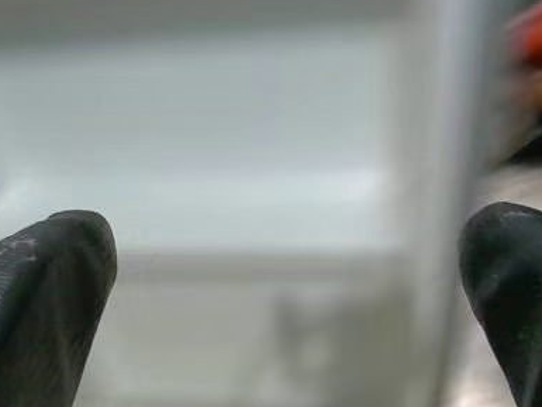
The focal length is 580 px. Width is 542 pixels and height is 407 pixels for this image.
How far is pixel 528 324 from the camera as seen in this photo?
8.3 cm

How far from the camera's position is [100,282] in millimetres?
95

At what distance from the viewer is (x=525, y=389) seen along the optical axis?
0.084 metres

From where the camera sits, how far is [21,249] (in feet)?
0.249

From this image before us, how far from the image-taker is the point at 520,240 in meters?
0.088

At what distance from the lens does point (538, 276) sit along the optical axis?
81 mm

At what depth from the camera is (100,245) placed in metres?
0.096
